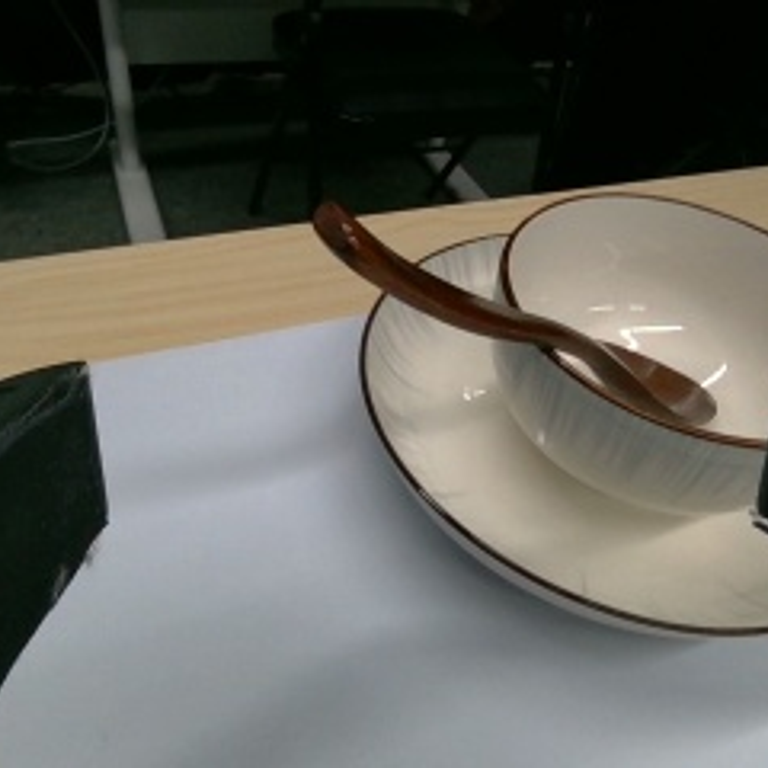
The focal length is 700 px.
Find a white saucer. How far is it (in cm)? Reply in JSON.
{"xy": [664, 574], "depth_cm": 21.1}
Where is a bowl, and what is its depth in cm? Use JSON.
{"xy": [664, 276], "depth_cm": 24.4}
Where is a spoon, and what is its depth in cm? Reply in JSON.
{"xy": [638, 382], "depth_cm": 19.1}
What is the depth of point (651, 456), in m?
0.17
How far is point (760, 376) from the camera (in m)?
0.23
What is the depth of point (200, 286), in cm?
32.7
